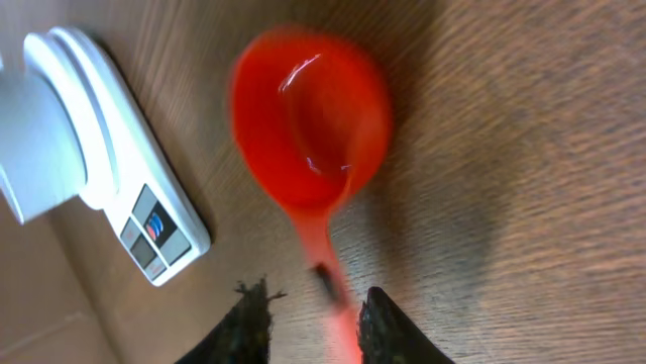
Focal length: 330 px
Depth comparison of the surface at (93, 62) and the surface at (511, 152): the farther is the surface at (93, 62).
The range from the camera to the surface at (523, 174) is 9 cm.
The camera sees the surface at (232, 211) at a depth of 20 cm.
Comparing the surface at (127, 28) and the surface at (322, 148), the more distant object is the surface at (127, 28).
The camera is separated from the surface at (419, 284) by 13 cm.
